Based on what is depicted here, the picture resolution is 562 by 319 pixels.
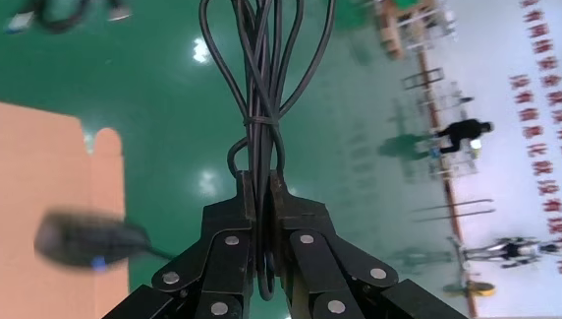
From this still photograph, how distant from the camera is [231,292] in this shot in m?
0.094

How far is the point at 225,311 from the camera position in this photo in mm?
87

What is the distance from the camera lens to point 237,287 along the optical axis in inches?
3.75

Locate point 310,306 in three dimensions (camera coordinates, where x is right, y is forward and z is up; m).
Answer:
(0.006, 0.092, -0.032)

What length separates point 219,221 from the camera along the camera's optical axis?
0.128m

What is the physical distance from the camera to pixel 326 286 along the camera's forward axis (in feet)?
0.314

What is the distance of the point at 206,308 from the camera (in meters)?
0.088

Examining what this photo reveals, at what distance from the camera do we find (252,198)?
0.462 ft

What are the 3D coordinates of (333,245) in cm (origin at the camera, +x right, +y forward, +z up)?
(1.4, 11.6, -2.3)

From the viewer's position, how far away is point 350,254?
0.113m

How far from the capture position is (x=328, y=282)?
0.097 meters

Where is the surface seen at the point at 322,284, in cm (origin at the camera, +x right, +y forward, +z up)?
(0.9, 9.6, -2.8)
